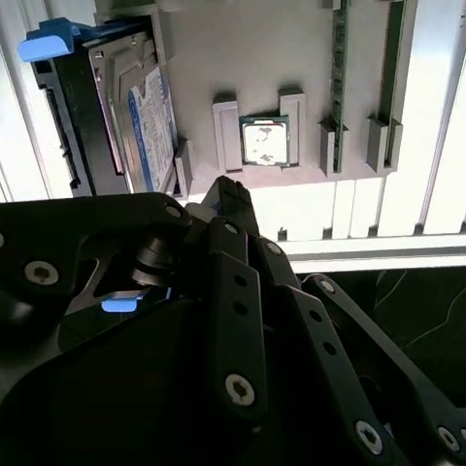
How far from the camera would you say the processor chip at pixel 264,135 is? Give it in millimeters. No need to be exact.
284
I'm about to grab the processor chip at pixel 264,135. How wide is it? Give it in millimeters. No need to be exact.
32
